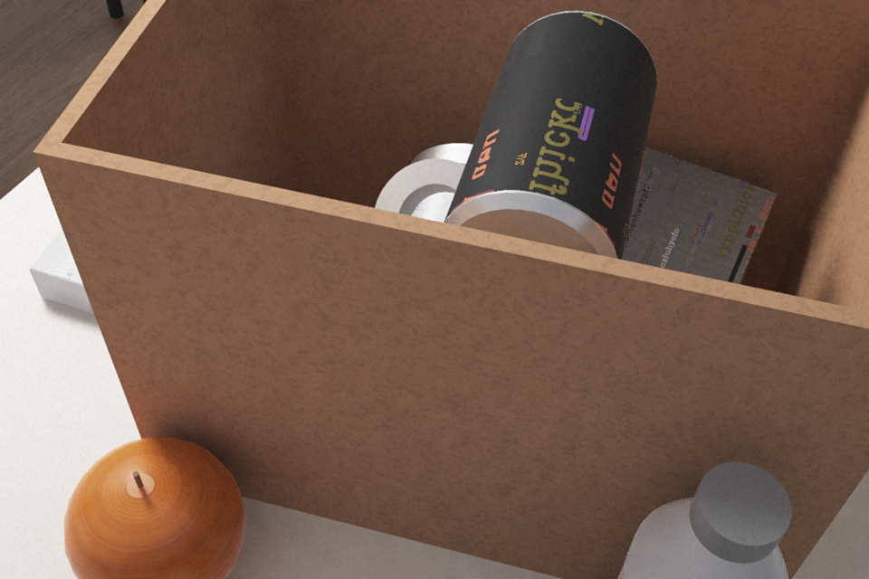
more distant of point (53, 518) / the can at (562, 137) - point (53, 518)
point (686, 320) depth (from camera) - 326 mm
point (470, 216) ↔ the can at (562, 137) distance - 46 mm
nearest to cam (point (470, 216)|point (711, 50)) - point (470, 216)
point (381, 105) distance from viewpoint - 552 mm
point (433, 214) range from camera - 468 mm
point (381, 166) depth value - 587 mm
